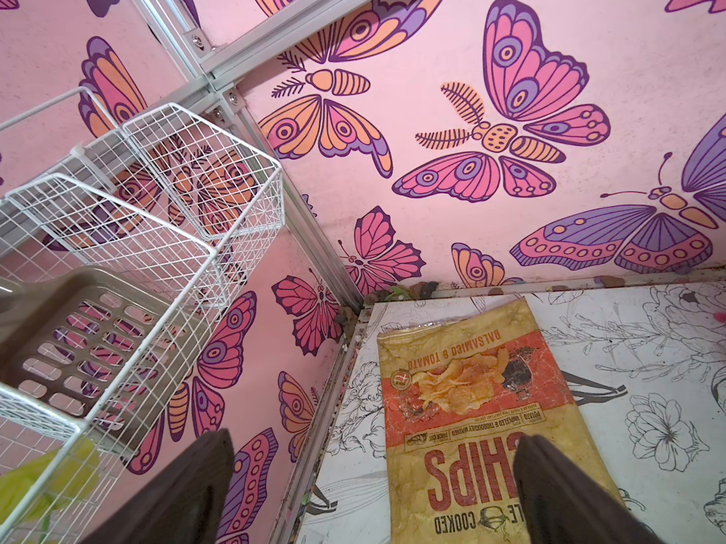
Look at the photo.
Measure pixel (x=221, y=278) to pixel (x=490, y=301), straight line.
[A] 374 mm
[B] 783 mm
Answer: [A] 374 mm
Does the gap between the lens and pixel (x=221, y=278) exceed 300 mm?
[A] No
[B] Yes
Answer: [A] No
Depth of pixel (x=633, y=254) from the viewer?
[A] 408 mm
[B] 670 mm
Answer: [A] 408 mm
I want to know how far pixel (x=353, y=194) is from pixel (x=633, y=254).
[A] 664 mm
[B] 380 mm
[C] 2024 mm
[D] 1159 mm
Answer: [B] 380 mm
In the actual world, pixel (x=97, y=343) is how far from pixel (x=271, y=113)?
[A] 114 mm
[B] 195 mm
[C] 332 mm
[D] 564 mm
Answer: [C] 332 mm
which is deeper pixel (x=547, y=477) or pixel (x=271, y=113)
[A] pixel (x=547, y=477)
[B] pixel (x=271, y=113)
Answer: [B] pixel (x=271, y=113)
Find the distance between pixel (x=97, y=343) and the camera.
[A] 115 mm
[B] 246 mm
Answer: [B] 246 mm
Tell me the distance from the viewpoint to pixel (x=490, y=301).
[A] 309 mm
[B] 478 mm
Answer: [B] 478 mm
